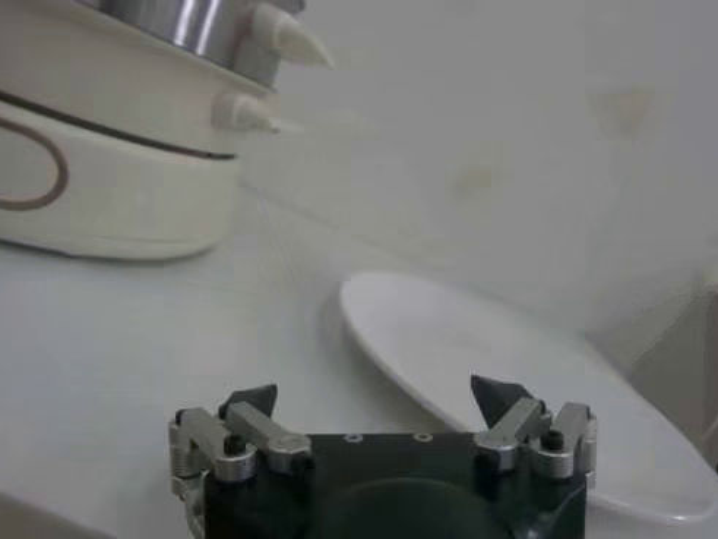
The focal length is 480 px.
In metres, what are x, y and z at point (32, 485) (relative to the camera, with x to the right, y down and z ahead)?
(-0.115, 0.076, 0.165)

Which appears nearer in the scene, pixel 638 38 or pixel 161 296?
pixel 161 296

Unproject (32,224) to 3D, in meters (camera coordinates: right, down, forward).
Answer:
(-0.199, -0.027, 0.290)

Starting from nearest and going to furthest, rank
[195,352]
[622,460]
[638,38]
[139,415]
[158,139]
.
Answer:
[139,415], [195,352], [158,139], [622,460], [638,38]

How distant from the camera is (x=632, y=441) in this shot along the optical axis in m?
0.384

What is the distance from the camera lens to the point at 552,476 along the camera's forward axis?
14.6 centimetres

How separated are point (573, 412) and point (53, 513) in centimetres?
18.6

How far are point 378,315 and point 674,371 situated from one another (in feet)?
1.989

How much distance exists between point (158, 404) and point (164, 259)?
17.9 cm

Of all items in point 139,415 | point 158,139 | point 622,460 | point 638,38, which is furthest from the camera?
point 638,38

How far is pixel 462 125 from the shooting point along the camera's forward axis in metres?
0.684

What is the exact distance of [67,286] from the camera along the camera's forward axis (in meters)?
0.293

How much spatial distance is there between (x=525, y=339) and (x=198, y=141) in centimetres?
38.4

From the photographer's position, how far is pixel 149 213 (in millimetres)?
330

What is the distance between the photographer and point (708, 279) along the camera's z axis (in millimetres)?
716

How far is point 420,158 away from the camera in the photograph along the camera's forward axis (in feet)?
2.291

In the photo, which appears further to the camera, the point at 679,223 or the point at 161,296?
the point at 679,223

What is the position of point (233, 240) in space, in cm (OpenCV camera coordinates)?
(-12.9, -2.9, 49.5)

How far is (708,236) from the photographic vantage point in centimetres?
70.1

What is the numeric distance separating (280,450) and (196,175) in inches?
10.08

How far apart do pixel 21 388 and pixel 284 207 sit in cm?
53.7

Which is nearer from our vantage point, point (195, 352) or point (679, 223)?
point (195, 352)

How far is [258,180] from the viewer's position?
2.357ft
